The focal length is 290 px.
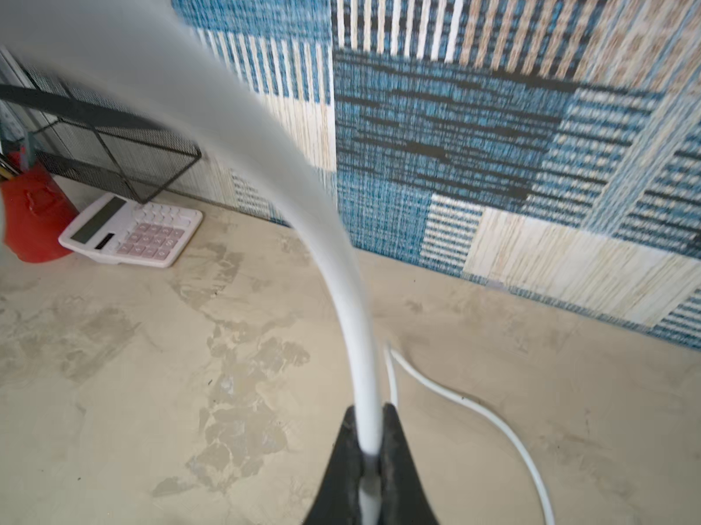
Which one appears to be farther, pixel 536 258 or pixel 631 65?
pixel 536 258

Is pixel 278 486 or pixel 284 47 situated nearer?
pixel 278 486

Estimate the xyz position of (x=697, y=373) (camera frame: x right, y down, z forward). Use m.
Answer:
(0.413, 0.123, 0.326)

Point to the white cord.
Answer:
(366, 363)

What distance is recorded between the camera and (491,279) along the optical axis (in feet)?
1.419

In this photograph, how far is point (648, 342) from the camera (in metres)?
0.352

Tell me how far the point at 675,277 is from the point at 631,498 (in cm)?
23.3

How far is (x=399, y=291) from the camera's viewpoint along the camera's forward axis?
1.365 ft

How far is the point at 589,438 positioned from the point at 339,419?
256mm

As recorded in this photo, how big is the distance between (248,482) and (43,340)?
0.308 metres

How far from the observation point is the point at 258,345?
1.204 ft

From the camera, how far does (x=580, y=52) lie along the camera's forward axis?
246 mm

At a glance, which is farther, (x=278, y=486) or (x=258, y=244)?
(x=258, y=244)

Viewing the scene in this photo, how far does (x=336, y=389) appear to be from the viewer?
1.083ft

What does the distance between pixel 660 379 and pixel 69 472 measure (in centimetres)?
62.2

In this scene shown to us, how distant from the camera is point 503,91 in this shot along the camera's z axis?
11.31 inches

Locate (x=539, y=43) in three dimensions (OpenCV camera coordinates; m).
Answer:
(0.170, -0.184, 0.254)

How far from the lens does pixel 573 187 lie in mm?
312
